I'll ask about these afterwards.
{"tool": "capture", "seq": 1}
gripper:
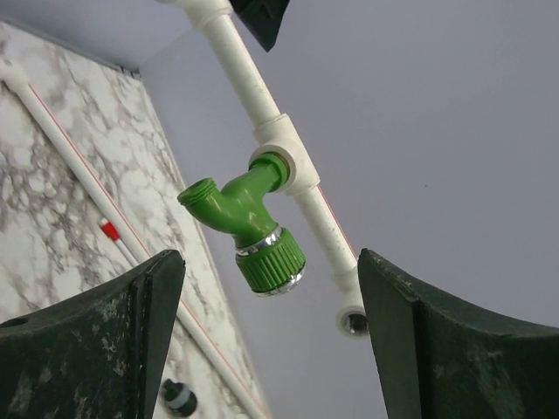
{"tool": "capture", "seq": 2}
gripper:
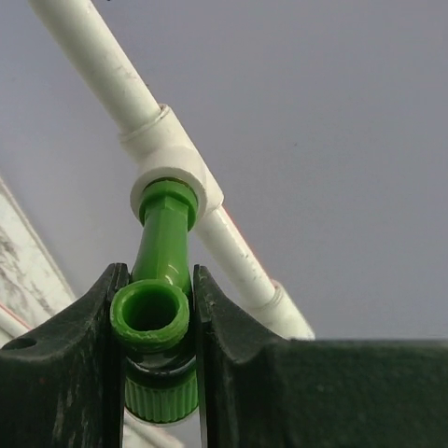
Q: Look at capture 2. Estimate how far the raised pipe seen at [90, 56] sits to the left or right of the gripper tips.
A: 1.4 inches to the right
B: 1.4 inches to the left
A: B
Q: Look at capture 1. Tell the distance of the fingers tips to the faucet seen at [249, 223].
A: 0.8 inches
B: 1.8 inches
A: B
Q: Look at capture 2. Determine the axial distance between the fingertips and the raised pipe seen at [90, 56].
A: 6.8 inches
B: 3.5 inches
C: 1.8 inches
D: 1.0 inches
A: B
